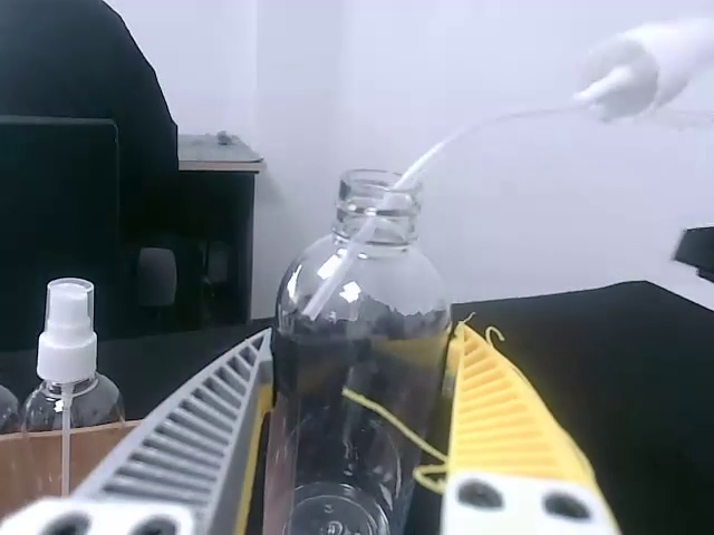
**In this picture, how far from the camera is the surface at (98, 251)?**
691 mm

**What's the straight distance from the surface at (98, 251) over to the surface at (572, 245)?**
800 mm

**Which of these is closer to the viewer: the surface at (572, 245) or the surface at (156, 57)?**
the surface at (572, 245)

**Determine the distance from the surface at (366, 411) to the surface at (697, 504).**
360 mm

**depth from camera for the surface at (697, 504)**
348 mm

